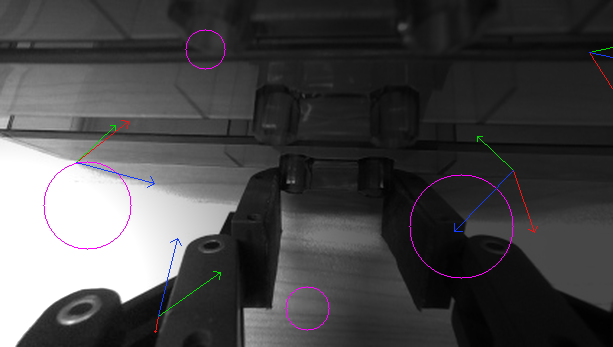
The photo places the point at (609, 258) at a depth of 102 mm.
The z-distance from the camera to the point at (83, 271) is 123 mm.
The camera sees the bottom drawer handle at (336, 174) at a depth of 88 mm.
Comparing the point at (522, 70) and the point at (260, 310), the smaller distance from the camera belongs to the point at (522, 70).
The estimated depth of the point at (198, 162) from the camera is 113 mm.
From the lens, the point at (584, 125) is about 62 mm away.
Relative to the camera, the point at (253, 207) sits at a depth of 72 mm.
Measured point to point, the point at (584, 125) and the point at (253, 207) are 71 mm apart.
